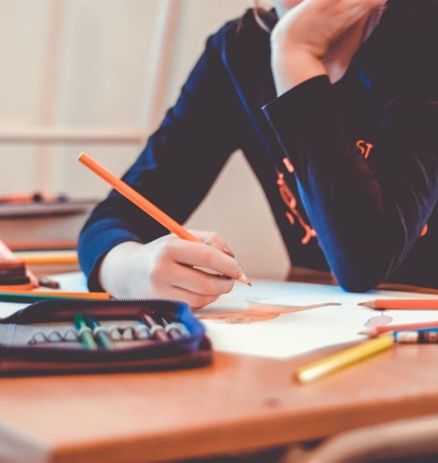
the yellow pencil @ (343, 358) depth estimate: 31 in.
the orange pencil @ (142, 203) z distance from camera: 38 in.
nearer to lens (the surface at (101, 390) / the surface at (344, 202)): The surface at (101, 390).
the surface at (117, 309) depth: 35 in.
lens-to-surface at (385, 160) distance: 45 in.
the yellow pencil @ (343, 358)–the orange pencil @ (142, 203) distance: 10 in.
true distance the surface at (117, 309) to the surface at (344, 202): 11 in.
